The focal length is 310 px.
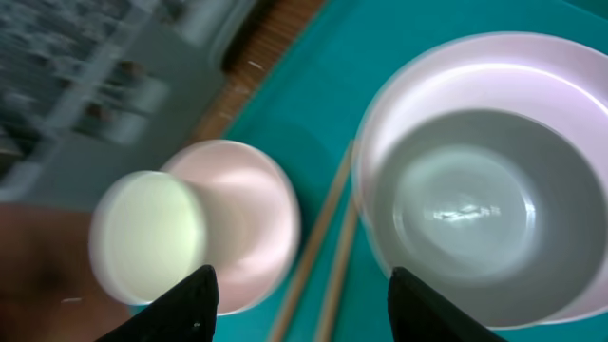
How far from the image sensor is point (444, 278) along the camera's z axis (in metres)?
0.201

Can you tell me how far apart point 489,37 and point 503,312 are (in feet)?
0.596

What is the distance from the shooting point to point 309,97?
0.871ft

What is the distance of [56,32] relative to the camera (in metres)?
0.325

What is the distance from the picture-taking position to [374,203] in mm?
220

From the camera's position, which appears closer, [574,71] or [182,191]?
[182,191]

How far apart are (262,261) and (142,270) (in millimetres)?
81

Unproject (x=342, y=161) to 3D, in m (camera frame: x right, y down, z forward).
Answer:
(0.033, -0.006, 0.247)

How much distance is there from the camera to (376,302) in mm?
223

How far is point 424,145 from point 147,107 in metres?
0.214

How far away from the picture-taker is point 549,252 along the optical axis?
191 mm

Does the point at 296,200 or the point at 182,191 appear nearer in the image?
the point at 182,191

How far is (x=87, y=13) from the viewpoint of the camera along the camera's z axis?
319mm

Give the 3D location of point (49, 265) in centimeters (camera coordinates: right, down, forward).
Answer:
(-25.9, 9.9, 31.5)

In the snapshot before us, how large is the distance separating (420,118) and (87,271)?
13.24 inches

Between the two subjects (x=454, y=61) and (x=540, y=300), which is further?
(x=454, y=61)

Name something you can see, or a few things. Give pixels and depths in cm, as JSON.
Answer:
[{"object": "wooden chopsticks", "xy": [339, 256], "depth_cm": 23.3}, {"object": "pale grey-green bowl", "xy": [484, 209], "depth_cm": 21.0}]

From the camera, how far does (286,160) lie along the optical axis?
0.858ft
